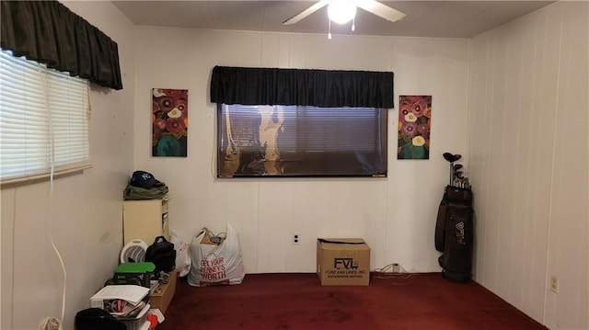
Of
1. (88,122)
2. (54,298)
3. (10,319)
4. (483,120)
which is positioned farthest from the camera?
(483,120)

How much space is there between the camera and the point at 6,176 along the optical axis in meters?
1.73

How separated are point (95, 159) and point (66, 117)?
1.76 feet

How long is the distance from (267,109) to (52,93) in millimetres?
1989

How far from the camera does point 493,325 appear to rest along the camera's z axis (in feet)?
9.64

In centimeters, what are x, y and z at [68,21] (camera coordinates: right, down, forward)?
(-129, -82, 217)

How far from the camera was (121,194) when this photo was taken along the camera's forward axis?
3.34 metres

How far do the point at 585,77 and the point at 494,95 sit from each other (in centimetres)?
97

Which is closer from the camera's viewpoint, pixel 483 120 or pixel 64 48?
pixel 64 48

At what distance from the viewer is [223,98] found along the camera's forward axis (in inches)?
146

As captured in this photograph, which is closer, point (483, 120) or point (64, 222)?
point (64, 222)

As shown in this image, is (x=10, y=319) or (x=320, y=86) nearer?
(x=10, y=319)

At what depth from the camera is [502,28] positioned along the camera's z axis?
3443 millimetres

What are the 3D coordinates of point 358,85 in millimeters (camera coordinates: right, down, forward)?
(650, -814, 3859)

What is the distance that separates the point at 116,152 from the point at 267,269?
1.86m

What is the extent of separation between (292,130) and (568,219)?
2.40m

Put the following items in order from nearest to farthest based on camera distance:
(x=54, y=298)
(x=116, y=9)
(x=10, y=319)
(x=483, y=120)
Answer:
(x=10, y=319) < (x=54, y=298) < (x=116, y=9) < (x=483, y=120)

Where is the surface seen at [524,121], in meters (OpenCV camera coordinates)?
(1.91, -0.36, 3.16)

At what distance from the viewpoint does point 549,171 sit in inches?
113

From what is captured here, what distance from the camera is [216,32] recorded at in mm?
3756

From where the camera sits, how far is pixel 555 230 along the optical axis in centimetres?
283

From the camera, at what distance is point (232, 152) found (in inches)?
150

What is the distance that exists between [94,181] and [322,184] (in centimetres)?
212
